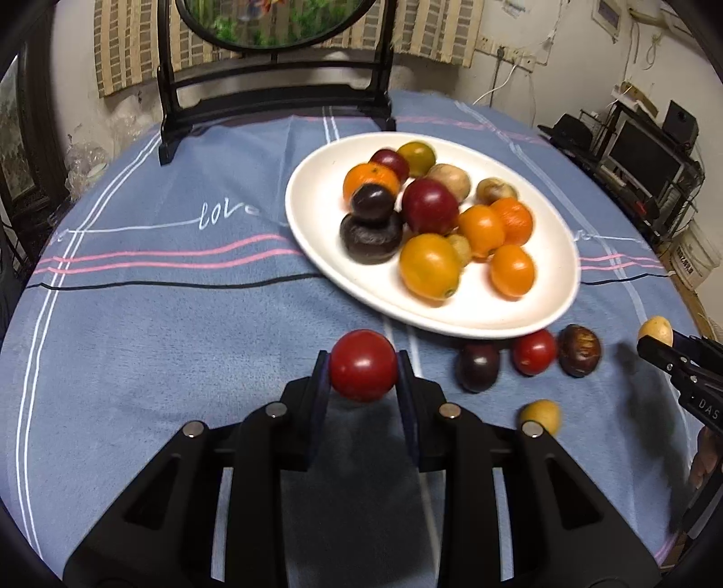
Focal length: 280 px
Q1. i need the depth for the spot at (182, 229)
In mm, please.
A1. 203 mm.

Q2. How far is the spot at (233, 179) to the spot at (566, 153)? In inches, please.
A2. 54.8 in.

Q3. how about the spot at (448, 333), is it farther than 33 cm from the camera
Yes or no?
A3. No.

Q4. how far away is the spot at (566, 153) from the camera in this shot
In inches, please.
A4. 36.6 in.

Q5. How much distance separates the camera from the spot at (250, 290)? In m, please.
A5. 0.175 m.

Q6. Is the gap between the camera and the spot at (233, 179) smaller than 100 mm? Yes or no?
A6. No.

